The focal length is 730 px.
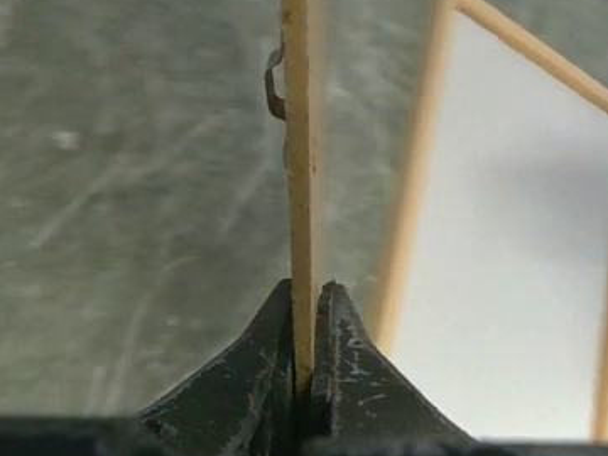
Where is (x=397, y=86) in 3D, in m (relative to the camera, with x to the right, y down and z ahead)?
(0.082, -0.121, 0.621)

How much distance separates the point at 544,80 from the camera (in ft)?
2.401

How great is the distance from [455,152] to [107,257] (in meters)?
0.330

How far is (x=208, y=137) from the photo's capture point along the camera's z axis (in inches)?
20.34

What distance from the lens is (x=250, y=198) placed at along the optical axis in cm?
53.3

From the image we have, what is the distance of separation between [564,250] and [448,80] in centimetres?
22.7

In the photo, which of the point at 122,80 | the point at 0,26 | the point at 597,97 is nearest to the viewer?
the point at 0,26

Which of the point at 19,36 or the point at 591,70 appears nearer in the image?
the point at 19,36

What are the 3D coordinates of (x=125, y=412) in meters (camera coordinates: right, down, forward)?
(-0.112, 0.117, 0.474)

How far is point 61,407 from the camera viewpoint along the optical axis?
0.452 metres

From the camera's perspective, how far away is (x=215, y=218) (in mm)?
517

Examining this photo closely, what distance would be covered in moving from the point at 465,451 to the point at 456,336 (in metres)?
0.631

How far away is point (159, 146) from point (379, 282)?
0.693 feet

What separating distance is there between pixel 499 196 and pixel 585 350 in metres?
0.202

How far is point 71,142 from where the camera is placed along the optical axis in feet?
1.519

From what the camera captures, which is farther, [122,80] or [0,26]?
[122,80]

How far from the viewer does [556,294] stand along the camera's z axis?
0.727 metres

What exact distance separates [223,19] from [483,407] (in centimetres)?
40.6

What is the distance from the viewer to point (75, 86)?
46.6 cm

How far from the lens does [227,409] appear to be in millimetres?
83

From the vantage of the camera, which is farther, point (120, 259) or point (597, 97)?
point (597, 97)

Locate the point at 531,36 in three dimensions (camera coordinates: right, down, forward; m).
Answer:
(0.226, -0.190, 0.703)

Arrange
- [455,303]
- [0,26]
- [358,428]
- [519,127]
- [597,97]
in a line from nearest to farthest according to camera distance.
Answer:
[358,428], [0,26], [455,303], [519,127], [597,97]
